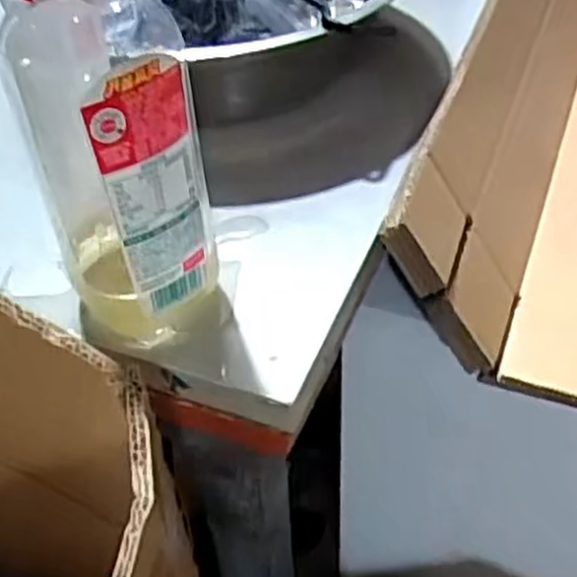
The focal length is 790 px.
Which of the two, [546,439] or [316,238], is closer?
[316,238]

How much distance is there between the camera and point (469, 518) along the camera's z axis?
0.570 metres

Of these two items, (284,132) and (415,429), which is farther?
(415,429)

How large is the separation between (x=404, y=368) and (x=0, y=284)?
253 millimetres

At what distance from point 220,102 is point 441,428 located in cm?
25.7

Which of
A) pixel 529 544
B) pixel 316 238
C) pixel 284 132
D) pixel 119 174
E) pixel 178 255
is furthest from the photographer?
pixel 529 544

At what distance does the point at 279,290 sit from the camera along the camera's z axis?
418mm

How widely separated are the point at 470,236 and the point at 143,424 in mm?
235

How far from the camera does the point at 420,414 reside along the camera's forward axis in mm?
527

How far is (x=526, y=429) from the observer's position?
51.1cm

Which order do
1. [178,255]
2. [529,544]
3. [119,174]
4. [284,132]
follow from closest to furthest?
1. [119,174]
2. [178,255]
3. [284,132]
4. [529,544]

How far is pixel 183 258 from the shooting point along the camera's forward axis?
32.6cm

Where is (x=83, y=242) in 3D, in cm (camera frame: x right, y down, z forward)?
(-9.5, -2.1, 35.9)

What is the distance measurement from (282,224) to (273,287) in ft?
0.114

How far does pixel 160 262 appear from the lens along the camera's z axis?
318mm

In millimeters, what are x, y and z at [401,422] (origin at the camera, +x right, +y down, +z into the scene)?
(76, 91, 536)

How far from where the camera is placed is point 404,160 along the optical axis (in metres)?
0.422

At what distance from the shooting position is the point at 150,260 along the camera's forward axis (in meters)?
0.314

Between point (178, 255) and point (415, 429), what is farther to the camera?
point (415, 429)

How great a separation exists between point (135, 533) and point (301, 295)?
211mm

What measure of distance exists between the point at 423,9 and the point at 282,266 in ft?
0.917

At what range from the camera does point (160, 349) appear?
0.343m

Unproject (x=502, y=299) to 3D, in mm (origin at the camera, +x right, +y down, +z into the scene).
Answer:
(119, 6, 446)
